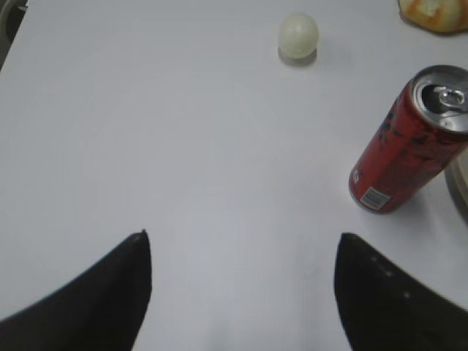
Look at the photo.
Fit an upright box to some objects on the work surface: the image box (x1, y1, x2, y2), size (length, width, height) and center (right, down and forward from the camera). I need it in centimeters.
- white ball: [279, 12, 319, 59], [4.3, 3.9, 4.2], [7.1, -15.2, 40.6] cm

